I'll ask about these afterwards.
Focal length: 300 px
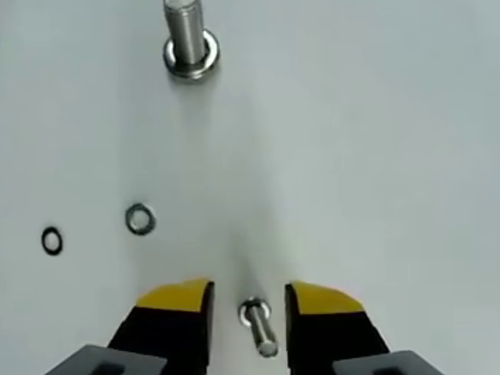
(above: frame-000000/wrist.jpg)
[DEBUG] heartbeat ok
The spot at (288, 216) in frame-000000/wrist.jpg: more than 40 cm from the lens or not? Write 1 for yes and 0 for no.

0

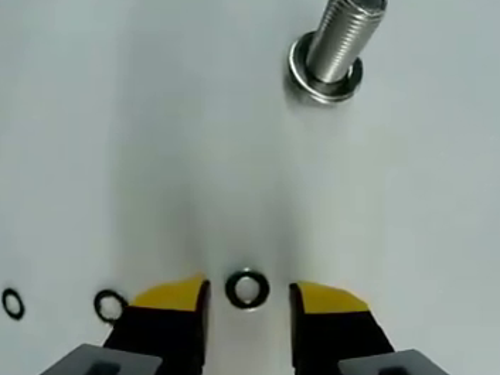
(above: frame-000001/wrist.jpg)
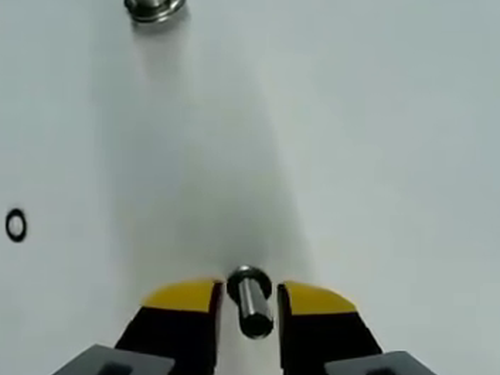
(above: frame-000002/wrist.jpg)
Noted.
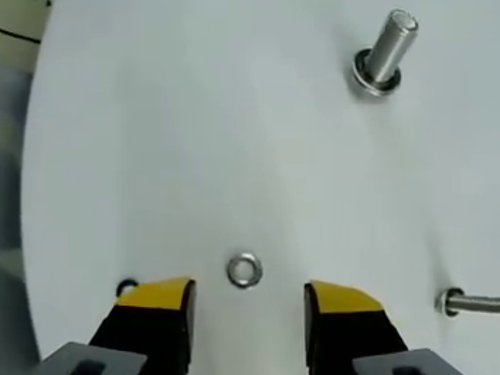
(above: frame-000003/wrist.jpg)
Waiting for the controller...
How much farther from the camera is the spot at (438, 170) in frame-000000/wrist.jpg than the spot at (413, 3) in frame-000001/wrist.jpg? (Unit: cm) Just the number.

4

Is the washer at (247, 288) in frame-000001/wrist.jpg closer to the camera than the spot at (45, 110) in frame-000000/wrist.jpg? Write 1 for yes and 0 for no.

1

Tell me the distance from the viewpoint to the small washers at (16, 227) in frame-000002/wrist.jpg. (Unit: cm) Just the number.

13

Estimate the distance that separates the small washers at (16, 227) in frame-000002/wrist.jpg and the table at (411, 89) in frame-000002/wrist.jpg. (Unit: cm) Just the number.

24

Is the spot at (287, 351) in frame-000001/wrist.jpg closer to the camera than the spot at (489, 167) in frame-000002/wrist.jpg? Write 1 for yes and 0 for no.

1

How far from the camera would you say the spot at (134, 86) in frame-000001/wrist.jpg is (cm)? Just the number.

14

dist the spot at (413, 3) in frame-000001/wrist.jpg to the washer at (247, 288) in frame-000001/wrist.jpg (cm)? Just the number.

20

